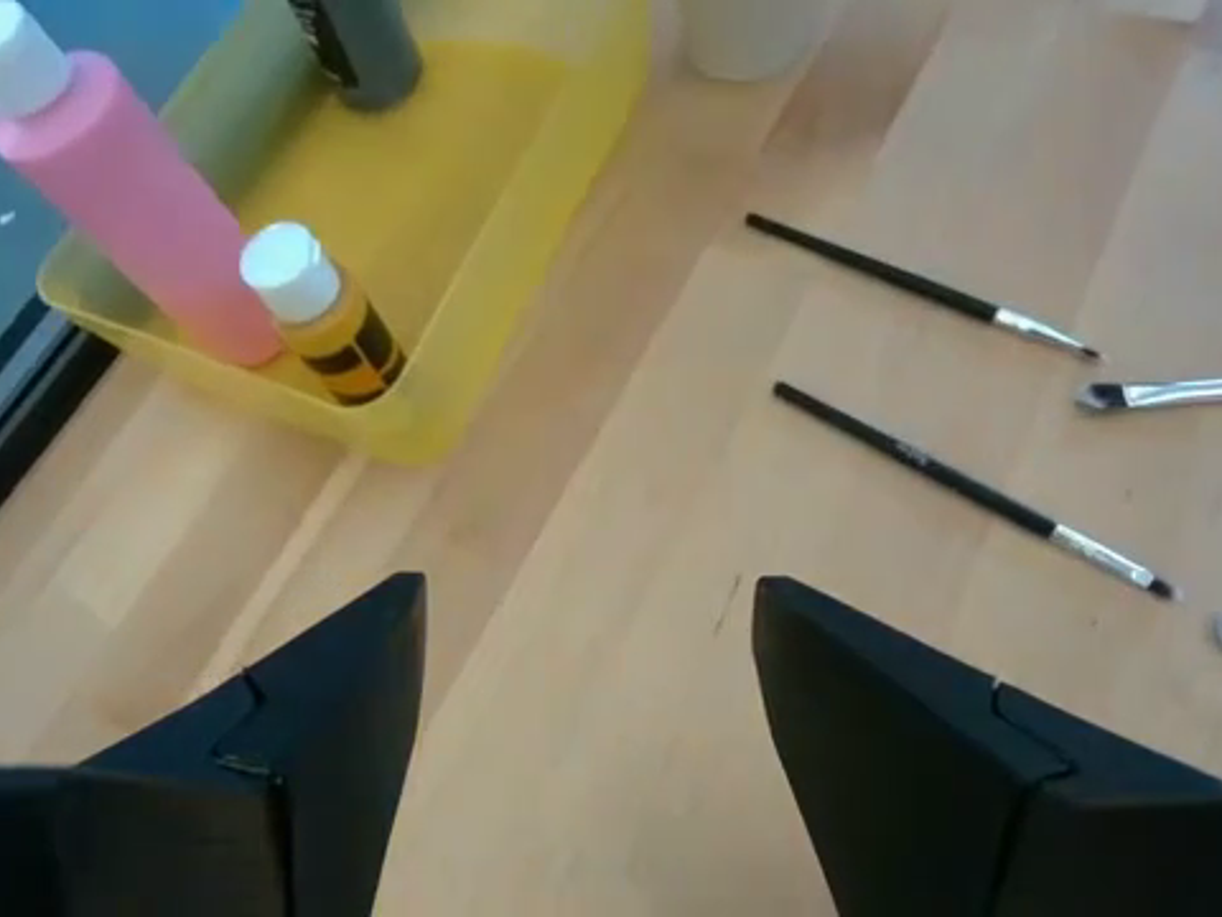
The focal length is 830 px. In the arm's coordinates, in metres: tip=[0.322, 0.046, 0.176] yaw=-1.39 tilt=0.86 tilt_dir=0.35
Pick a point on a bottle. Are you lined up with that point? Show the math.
Bottle: at (77, 131)
Where the gripper would land, going straight down: (656, 786)
Offset right in the picture ≈ -0.163 m
Offset up in the picture ≈ 0.186 m
Picture right, in the arm's axes = (cos(yaw), sin(yaw)) = (cos(-1.39), sin(-1.39)) = (0.180, -0.984)
Picture up, in the arm's axes = (-sin(yaw), cos(yaw)) = (0.984, 0.180)
Move = offset right * picture right + offset up * picture up = -0.163 * (0.180, -0.984) + 0.186 * (0.984, 0.180) = (0.154, 0.194) m
Target = tip + move = (0.322, 0.046) + (0.154, 0.194) = (0.476, 0.240) m
Length of the move = sqrt(0.154^2 + 0.194^2) = 0.248 m
Lined up (within 0.02 m)? 0.248 >= 0.02, so no
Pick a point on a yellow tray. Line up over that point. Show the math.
Yellow tray: at (434, 187)
Where the gripper would land, going straight down: (656, 786)
Offset right in the picture ≈ -0.084 m
Offset up in the picture ≈ 0.278 m
Picture right, in the arm's axes = (cos(yaw), sin(yaw)) = (cos(-1.39), sin(-1.39)) = (0.180, -0.984)
Picture up, in the arm's axes = (-sin(yaw), cos(yaw)) = (0.984, 0.180)
Move = offset right * picture right + offset up * picture up = -0.084 * (0.180, -0.984) + 0.278 * (0.984, 0.180) = (0.258, 0.133) m
Target = tip + move = (0.322, 0.046) + (0.258, 0.133) = (0.580, 0.179) m
Length of the move = sqrt(0.258^2 + 0.133^2) = 0.290 m
Lined up before moving (within 0.02 m)? 0.290 >= 0.02, so no
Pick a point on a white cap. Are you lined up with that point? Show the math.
White cap: at (286, 268)
Where the gripper would land, going straight down: (656, 786)
Offset right in the picture ≈ -0.102 m
Offset up in the picture ≈ 0.149 m
Picture right, in the arm's axes = (cos(yaw), sin(yaw)) = (cos(-1.39), sin(-1.39)) = (0.180, -0.984)
Picture up, in the arm's axes = (-sin(yaw), cos(yaw)) = (0.984, 0.180)
Move = offset right * picture right + offset up * picture up = -0.102 * (0.180, -0.984) + 0.149 * (0.984, 0.180) = (0.128, 0.127) m
Target = tip + move = (0.322, 0.046) + (0.128, 0.127) = (0.450, 0.173) m
Length of the move = sqrt(0.128^2 + 0.127^2) = 0.180 m
Lined up (within 0.02 m)? 0.180 >= 0.02, so no
